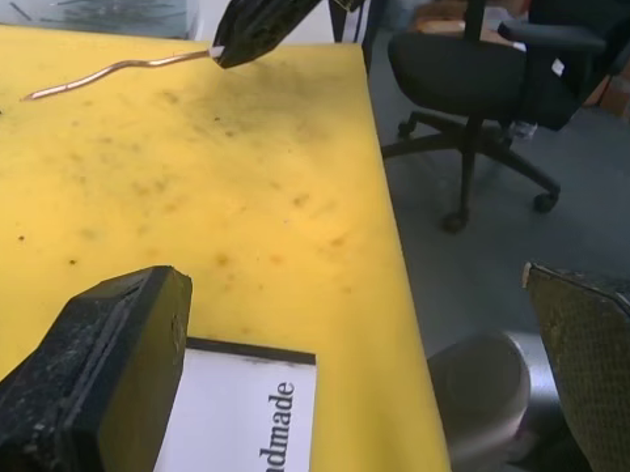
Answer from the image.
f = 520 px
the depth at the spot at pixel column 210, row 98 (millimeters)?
333 mm

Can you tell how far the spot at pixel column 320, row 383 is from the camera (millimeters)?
187 mm

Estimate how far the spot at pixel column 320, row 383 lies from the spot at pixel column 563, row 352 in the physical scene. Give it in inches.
4 in

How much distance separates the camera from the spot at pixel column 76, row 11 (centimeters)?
43 cm

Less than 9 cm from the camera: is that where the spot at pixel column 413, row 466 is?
No

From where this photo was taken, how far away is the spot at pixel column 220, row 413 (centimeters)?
17 cm

